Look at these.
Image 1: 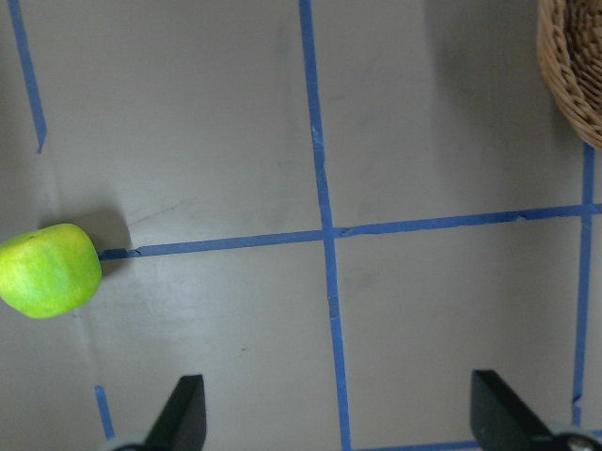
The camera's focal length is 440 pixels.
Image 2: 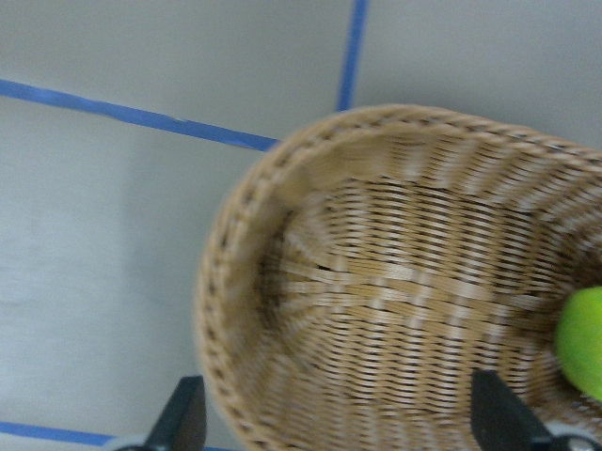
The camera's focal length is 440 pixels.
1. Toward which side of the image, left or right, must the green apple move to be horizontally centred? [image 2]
Left
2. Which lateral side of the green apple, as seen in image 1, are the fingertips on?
Right
